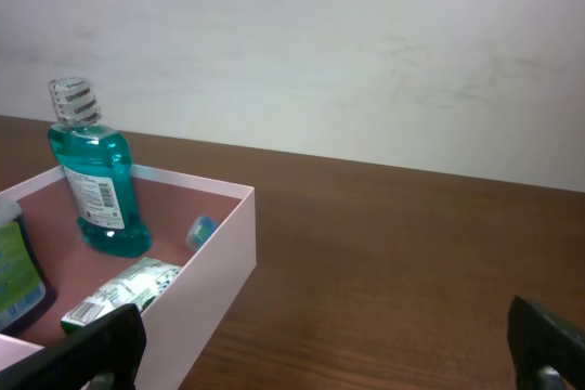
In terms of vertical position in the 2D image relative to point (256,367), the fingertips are further up.
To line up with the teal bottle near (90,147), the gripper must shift left.
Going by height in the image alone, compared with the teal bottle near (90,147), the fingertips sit lower.
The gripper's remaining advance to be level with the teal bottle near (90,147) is 21.5 centimeters.
